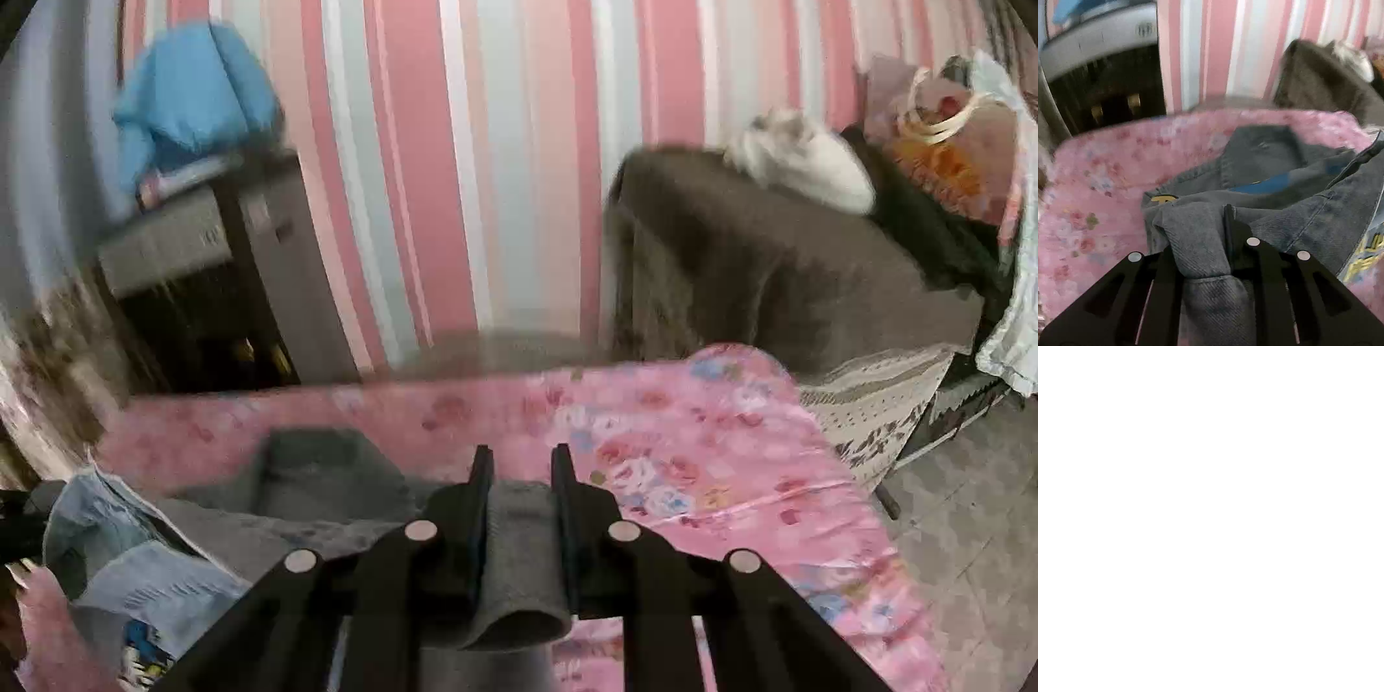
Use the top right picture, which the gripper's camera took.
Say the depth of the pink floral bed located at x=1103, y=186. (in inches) 9.8in
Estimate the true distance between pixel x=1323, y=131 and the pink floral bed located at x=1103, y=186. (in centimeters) 55.0cm
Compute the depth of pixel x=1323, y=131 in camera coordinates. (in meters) 0.380m
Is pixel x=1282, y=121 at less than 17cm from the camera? no
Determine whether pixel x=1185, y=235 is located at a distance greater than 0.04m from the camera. yes
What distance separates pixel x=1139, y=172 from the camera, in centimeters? 27.3cm
